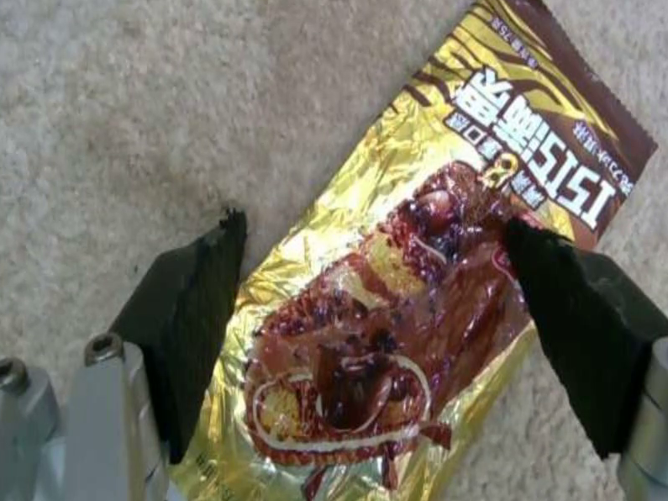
In this image, the depth of the gold-brown snack wrapper at (416, 300) is roughly 138 millimeters.
Point (13, 236) is at a depth of 120 millimeters.
Comparing point (503, 187) with point (302, 433), the object at greater depth is point (503, 187).
The distance between the camera and point (534, 406) comes out to 137 millimeters.
The real-world distance between the gold-brown snack wrapper at (416, 300) and point (534, 406) is approximately 49 millimeters.
Along the camera's viewing axis, point (390, 84) is 156 millimeters out.
